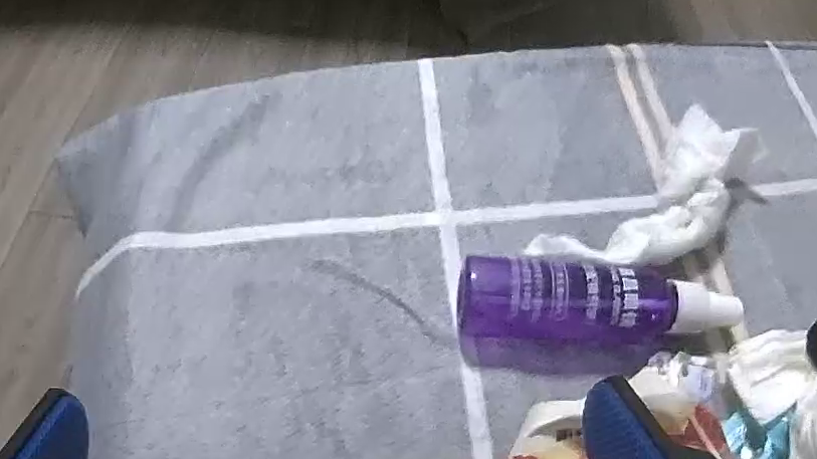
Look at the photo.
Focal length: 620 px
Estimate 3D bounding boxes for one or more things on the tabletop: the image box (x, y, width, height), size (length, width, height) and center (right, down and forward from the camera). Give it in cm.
- purple spray bottle: [457, 256, 287, 90], [12.7, 2.8, 2.9], [8.2, 3.4, 24.0] cm

